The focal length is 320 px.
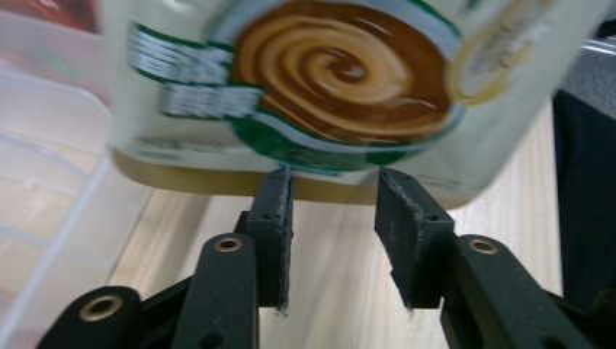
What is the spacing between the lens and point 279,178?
9.3 centimetres

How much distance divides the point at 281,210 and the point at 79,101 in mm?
176

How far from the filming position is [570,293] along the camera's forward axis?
212 millimetres

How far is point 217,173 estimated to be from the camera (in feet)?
0.38

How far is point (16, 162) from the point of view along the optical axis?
16.8cm

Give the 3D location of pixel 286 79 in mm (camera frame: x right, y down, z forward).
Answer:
(-6, -29, 96)

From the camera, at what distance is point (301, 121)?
0.10 metres

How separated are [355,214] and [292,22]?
101mm

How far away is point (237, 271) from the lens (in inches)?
2.36

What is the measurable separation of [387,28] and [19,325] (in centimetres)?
14.0

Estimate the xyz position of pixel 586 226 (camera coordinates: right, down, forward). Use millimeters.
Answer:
(201, 37, 226)

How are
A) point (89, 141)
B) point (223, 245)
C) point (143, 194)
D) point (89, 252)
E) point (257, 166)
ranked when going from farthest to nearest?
1. point (89, 141)
2. point (143, 194)
3. point (89, 252)
4. point (257, 166)
5. point (223, 245)

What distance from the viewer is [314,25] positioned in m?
0.09

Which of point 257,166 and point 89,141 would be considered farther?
point 89,141

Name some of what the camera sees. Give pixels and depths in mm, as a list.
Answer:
- snack pouch (320, 87): 99 mm

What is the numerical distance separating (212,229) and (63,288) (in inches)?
2.43

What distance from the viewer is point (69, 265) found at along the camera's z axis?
0.11 meters

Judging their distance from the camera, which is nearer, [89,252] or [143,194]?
[89,252]
